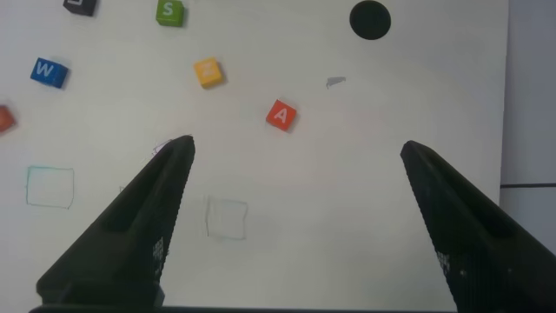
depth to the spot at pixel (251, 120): 37.8 centimetres
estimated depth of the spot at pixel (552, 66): 34.3 centimetres
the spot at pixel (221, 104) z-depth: 37.8 centimetres
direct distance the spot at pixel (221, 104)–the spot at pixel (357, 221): 23.7 centimetres
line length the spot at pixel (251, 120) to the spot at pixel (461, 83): 30.2 centimetres
